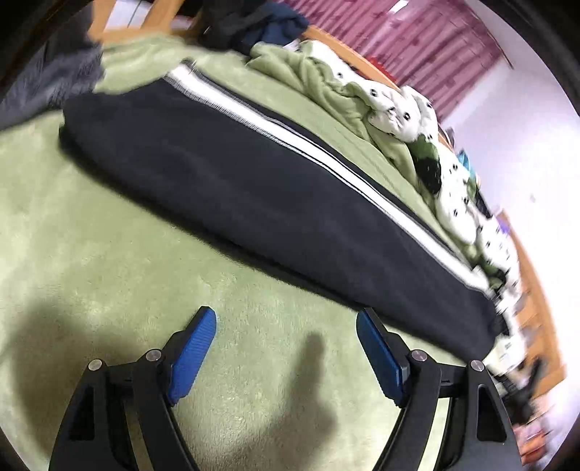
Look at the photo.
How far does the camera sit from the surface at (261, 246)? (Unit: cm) 13 cm
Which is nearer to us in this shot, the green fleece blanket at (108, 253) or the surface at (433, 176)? The green fleece blanket at (108, 253)
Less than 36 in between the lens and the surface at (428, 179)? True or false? True
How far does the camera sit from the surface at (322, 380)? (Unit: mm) 115 mm
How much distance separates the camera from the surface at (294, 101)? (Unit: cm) 43 cm
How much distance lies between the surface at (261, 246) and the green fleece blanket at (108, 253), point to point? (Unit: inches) 3 in
